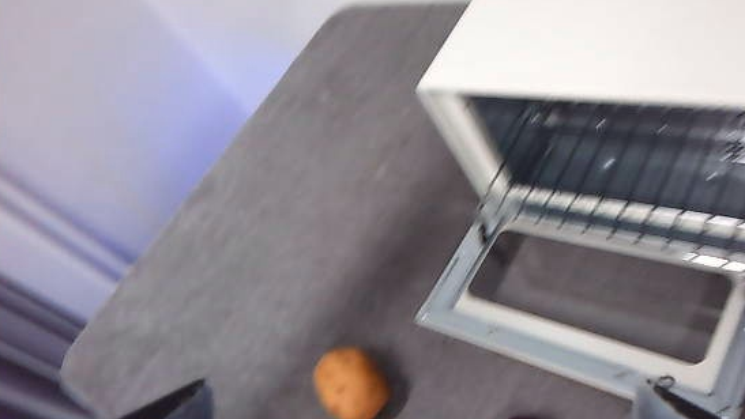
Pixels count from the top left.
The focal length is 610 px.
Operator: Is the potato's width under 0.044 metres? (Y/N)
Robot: N
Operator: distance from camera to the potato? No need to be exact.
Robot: 0.58 metres
